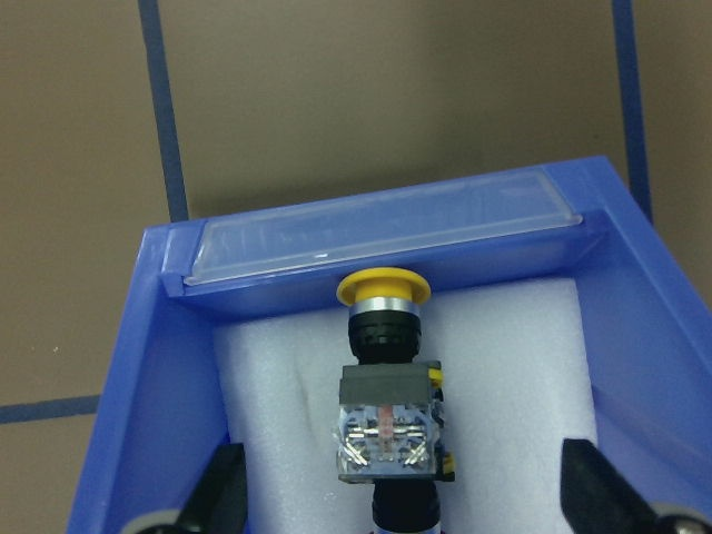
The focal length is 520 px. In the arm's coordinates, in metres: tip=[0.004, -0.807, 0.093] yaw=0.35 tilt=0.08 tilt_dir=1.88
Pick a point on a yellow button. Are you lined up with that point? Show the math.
Yellow button: pixel (386, 372)
Where the gripper would land: (393, 421)
Offset right in the picture ≈ -0.002 m
Offset up in the picture ≈ 0.018 m
Picture right, in the arm's axes = (cos(yaw), sin(yaw)) = (cos(0.35), sin(0.35)) = (0.939, 0.343)
Picture up, in the arm's axes = (-sin(yaw), cos(yaw)) = (-0.343, 0.939)
Move = offset right * picture right + offset up * picture up = -0.002 * (0.939, 0.343) + 0.018 * (-0.343, 0.939) = (-0.008, 0.016) m
Target = tip + move = (0.004, -0.807) + (-0.008, 0.016) = (-0.004, -0.791) m
Distance to move = sqrt((-0.008)^2 + 0.016^2) = 0.018 m
Lined up (within 0.02 m)? 0.018 < 0.02, so yes
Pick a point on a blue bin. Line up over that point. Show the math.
Blue bin: pixel (118, 435)
Where the gripper would land: (393, 421)
Offset right in the picture ≈ -0.089 m
Offset up in the picture ≈ 0.007 m (as if seen from straight overhead; perspective puts the point's pixel below the landing spot)
Picture right, in the arm's axes = (cos(yaw), sin(yaw)) = (cos(0.35), sin(0.35)) = (0.939, 0.343)
Picture up, in the arm's axes = (-sin(yaw), cos(yaw)) = (-0.343, 0.939)
Move = offset right * picture right + offset up * picture up = -0.089 * (0.939, 0.343) + 0.007 * (-0.343, 0.939) = (-0.086, -0.024) m
Target = tip + move = (0.004, -0.807) + (-0.086, -0.024) = (-0.082, -0.831) m
Distance to move = sqrt((-0.086)^2 + (-0.024)^2) = 0.089 m
Lined up before the move (within 0.02 m)? 0.089 >= 0.02, so no
